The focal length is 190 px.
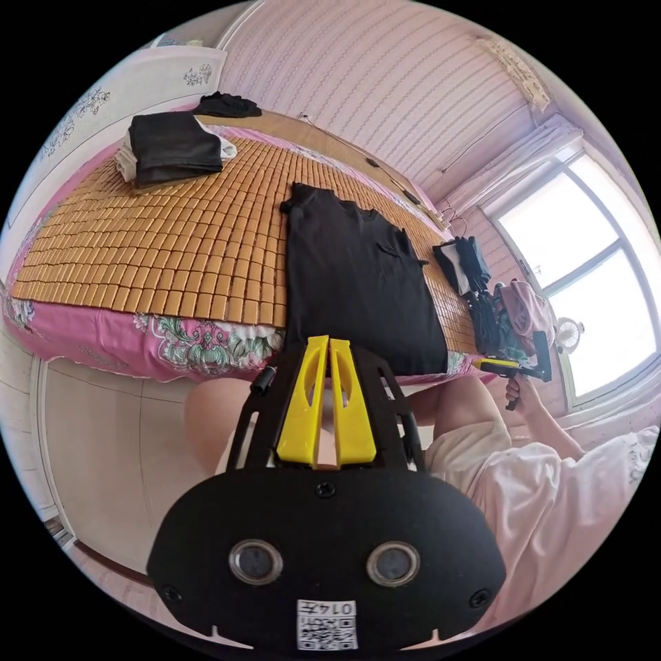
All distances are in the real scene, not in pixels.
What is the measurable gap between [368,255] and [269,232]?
25.0 centimetres

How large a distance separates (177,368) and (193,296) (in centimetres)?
10.6

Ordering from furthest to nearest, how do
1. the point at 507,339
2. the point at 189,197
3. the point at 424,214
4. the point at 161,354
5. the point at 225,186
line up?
1. the point at 424,214
2. the point at 507,339
3. the point at 225,186
4. the point at 189,197
5. the point at 161,354

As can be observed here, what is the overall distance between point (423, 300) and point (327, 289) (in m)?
0.314

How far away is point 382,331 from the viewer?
15.02 inches

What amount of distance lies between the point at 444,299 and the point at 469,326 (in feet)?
0.589

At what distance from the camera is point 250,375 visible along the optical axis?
0.282 m

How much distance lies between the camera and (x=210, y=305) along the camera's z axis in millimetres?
231

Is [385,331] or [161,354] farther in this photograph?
[385,331]

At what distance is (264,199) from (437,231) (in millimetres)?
1090

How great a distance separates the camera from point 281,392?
8.0 centimetres

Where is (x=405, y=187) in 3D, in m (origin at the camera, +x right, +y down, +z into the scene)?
(0.537, -1.110, 1.129)

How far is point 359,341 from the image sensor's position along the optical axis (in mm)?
343

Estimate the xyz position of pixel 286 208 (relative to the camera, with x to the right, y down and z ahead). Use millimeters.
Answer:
(-107, -287, 372)

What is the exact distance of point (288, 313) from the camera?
287 millimetres

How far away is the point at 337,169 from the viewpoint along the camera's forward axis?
0.662m

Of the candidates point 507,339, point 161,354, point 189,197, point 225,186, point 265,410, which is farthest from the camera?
point 507,339

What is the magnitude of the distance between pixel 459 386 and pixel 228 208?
0.728m

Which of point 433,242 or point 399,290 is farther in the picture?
point 433,242

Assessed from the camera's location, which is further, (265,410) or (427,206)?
(427,206)

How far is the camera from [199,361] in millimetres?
229

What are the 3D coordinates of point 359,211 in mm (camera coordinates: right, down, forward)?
(85, -411, 552)

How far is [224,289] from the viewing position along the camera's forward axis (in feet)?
0.813
